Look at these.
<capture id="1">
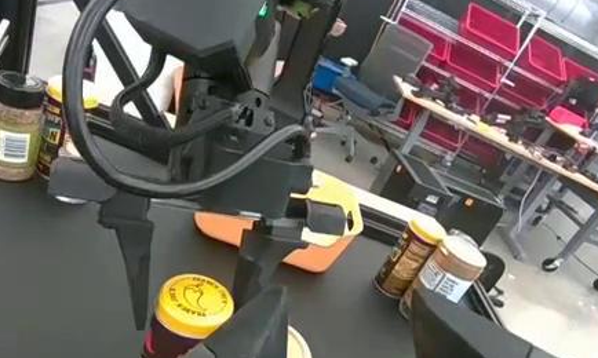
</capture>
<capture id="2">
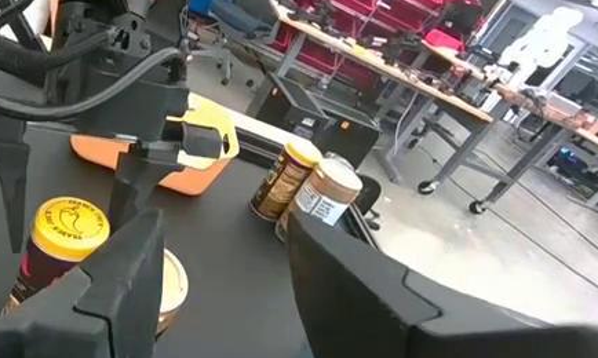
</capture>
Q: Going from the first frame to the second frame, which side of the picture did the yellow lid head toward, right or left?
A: left
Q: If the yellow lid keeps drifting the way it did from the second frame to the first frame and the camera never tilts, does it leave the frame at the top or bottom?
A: bottom
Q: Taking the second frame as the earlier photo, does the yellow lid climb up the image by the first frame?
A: no
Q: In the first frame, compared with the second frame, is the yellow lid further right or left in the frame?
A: right
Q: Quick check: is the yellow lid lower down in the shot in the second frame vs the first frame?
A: no
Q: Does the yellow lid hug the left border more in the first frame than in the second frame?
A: no
